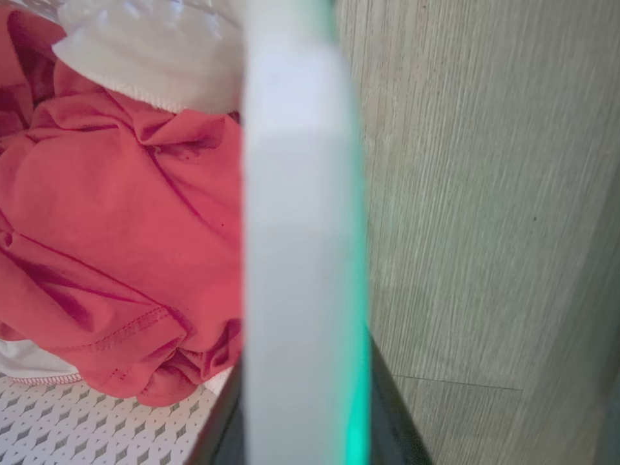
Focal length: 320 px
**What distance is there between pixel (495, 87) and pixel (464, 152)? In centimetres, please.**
3.7 centimetres

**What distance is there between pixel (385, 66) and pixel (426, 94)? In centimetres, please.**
2.8 centimetres

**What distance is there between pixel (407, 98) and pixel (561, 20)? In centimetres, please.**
8.1 centimetres

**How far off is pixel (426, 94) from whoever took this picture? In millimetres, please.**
177 millimetres

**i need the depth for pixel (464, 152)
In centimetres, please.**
18.6 centimetres

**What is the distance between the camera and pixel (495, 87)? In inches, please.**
6.8 inches

